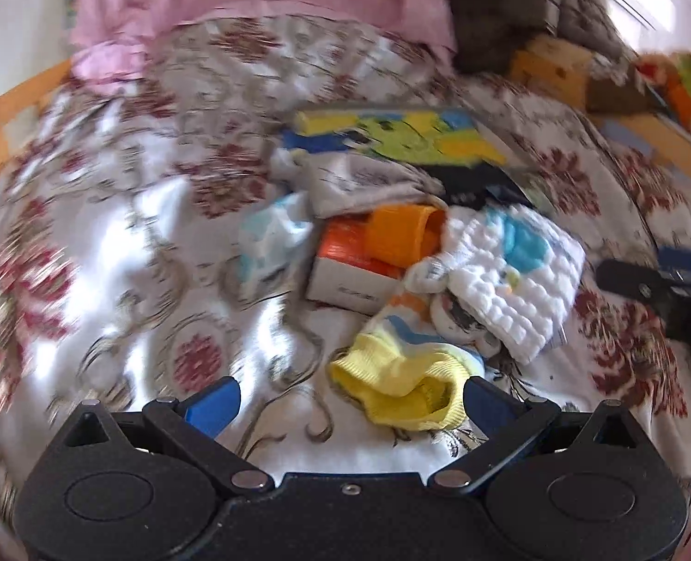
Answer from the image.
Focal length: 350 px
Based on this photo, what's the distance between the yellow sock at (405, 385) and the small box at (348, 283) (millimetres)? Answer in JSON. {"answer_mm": 97}
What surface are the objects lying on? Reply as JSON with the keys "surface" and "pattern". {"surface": "bed covered with a bedspread", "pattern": "dark red flowers and scrolls on a pale background"}
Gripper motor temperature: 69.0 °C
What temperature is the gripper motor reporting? The gripper motor is reporting 69.0 °C.
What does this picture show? A two-jawed black gripper with blue pads is held over a pile of mixed items, including a yellow-cuffed fabric item, an orange cup-like object and a red and white box, on a patterned bedspread.
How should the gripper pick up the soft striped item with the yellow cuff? Pinch a fold of fabric gently.
